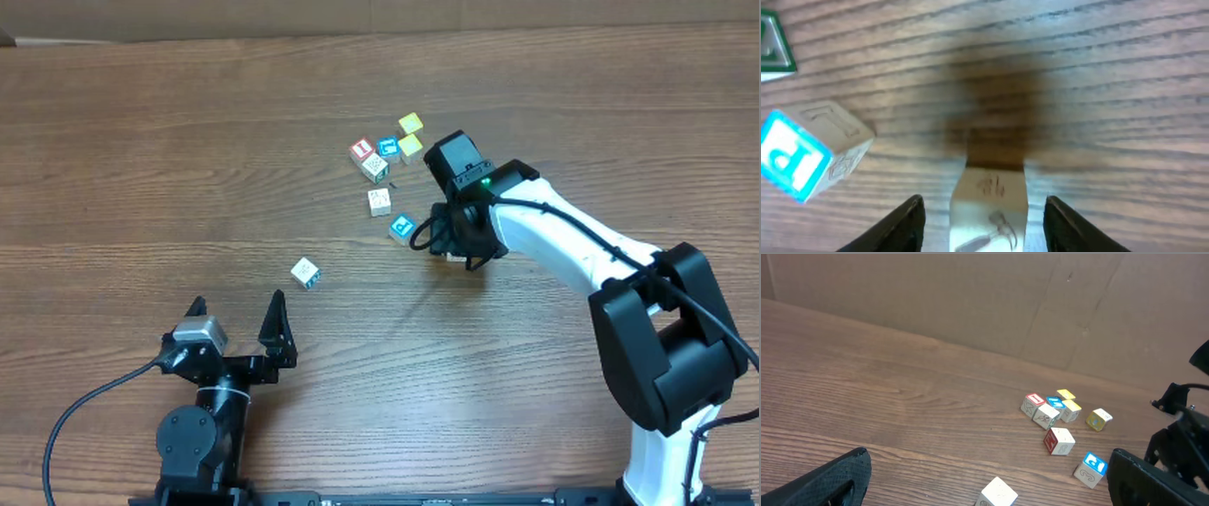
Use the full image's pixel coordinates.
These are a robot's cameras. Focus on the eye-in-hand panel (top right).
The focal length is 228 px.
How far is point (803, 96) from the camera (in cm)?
11.8
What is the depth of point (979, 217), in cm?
8.5
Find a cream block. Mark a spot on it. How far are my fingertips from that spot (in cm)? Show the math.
Where the fingertips would meet: at (982, 208), depth ≈ 9.5 cm
Cream block: at (990, 209), depth ≈ 8.5 cm
Ahead = object depth - fingertip depth = 8.5 - 9.5 = -1.0 cm
Right of the fingertips ≈ 0.3 cm
Down from the fingertips ≈ -0.3 cm
Total distance = √(ahead² + right² + down²) = √((-1.0)² + 0.3² + (-0.3)²) = 1.1 cm
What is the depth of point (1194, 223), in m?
0.108
